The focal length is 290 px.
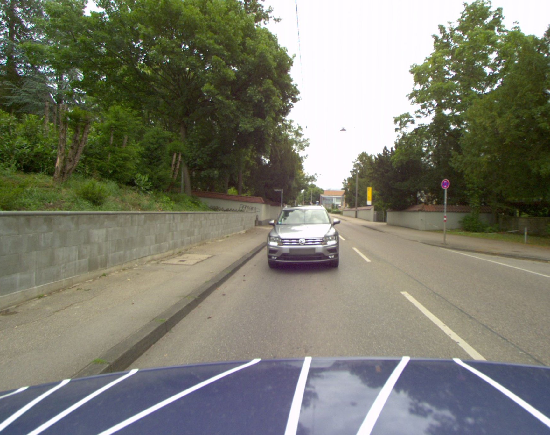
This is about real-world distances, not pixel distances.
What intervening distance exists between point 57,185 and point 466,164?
17040 mm

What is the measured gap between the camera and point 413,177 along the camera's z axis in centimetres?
2337

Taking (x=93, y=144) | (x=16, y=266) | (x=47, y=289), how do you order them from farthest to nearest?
(x=93, y=144)
(x=47, y=289)
(x=16, y=266)

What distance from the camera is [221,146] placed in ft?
63.9

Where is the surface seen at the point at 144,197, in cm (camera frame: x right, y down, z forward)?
(-505, -80, 1220)

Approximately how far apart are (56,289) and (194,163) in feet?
46.7

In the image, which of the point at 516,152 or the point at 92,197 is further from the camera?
the point at 516,152

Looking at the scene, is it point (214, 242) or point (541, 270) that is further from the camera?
point (214, 242)

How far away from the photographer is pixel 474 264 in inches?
325

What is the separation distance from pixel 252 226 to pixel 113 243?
552 inches

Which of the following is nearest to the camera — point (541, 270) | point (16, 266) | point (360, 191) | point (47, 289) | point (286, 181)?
point (16, 266)

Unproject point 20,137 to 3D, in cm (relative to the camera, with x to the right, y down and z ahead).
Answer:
(-666, -215, 854)

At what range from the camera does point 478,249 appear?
11.4 m

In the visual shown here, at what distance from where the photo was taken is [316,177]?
37962 mm

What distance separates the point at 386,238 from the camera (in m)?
16.1

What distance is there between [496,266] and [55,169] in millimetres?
12770

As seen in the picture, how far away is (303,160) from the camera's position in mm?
35805

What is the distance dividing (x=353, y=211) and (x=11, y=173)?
52015mm

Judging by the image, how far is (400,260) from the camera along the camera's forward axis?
868 centimetres

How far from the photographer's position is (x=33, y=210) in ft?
21.7

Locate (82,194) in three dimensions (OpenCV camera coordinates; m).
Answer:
(-4.55, -0.55, 7.59)

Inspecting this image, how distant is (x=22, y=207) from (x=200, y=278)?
148 inches

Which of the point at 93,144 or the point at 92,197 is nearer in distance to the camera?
the point at 92,197
